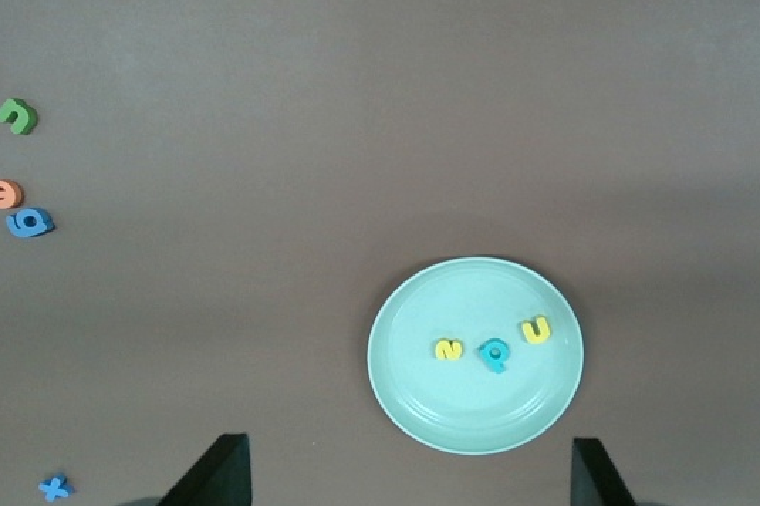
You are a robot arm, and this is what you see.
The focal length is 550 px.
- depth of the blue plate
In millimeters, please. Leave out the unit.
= 539
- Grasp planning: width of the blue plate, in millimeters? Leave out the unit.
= 198
